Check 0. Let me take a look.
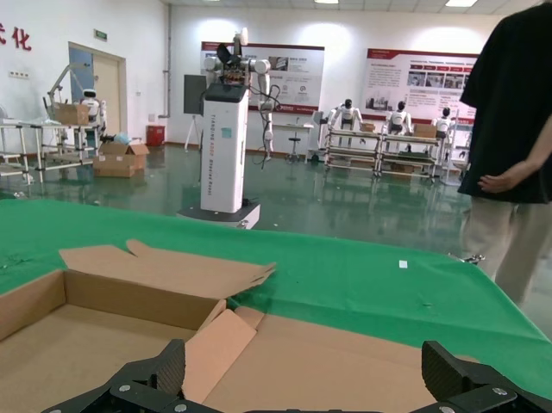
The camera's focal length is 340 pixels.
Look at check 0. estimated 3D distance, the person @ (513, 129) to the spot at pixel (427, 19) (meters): 5.94
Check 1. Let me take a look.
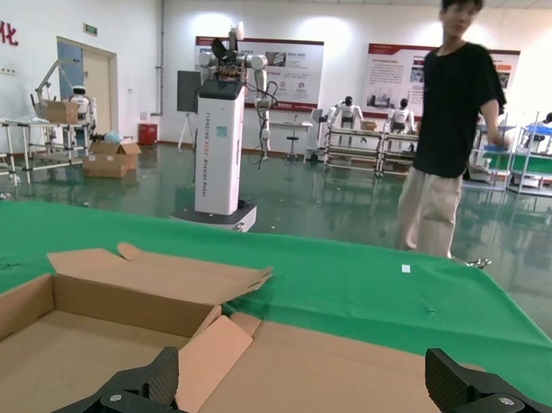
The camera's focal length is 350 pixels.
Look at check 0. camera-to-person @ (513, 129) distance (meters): 1.18
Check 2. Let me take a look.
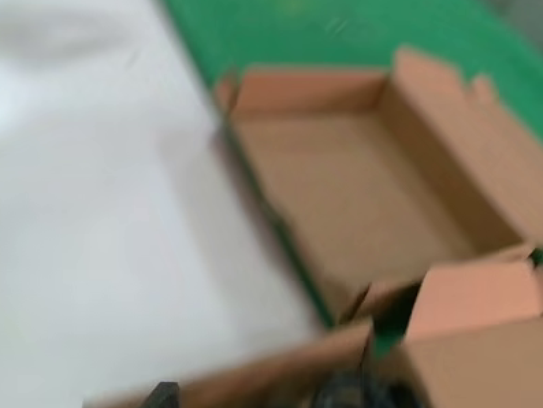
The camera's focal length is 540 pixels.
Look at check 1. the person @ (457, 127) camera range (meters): 1.77
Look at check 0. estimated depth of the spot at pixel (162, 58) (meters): 6.92
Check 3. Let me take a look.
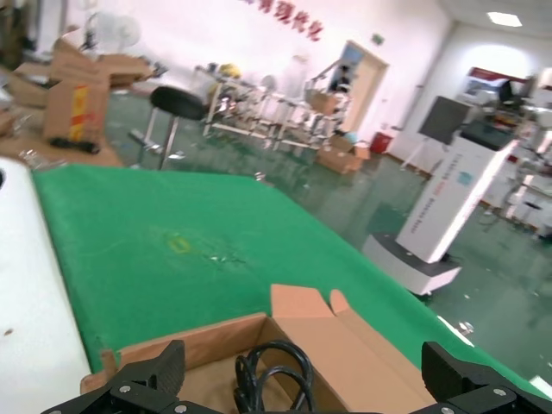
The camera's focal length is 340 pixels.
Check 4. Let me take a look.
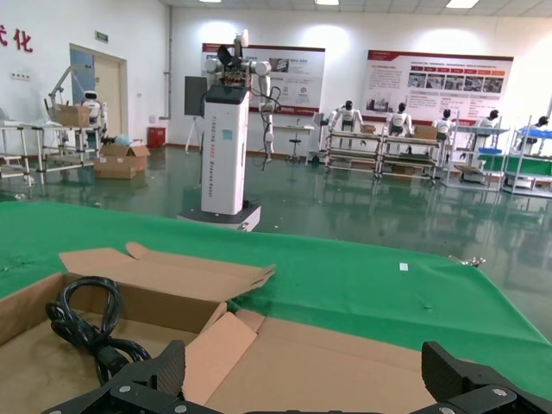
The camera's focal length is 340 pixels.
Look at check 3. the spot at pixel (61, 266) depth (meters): 0.43
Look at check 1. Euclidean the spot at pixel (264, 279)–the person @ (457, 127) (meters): 1.63
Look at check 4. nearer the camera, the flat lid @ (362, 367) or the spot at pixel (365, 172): flat lid @ (362, 367)
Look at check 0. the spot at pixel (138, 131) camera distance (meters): 6.65
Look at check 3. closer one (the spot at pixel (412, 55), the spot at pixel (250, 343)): spot at pixel (250, 343)
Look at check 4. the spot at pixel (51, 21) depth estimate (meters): 4.78
